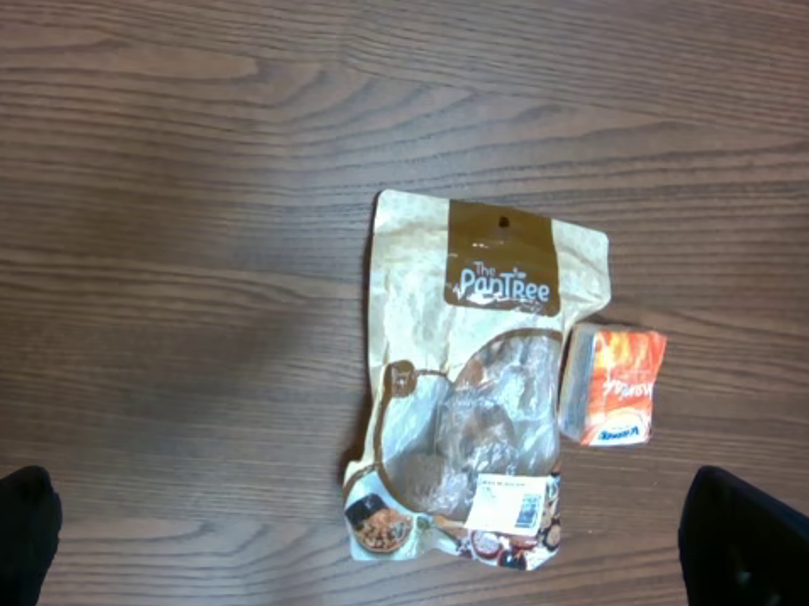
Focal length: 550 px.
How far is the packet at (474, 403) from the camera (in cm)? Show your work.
Real span ~ 21.3 cm
Opposite edges: (457, 553), (498, 208)
Apparent span = sqrt((498 - 457)**2 + (553 - 208)**2) = 347 px
Depth = focal length * real span / apparent span = 550 * 21.3 / 347 = 33.8 cm
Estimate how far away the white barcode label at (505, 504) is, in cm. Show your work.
Real span ~ 3.5 cm
Opposite edges: (502, 531), (510, 476)
Apparent span = sqrt((510 - 502)**2 + (531 - 476)**2) = 56 px
Depth = focal length * real span / apparent span = 550 * 3.5 / 56 = 34.4 cm
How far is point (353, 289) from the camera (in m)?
0.34
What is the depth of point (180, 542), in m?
0.35
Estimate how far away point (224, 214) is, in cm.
32.5
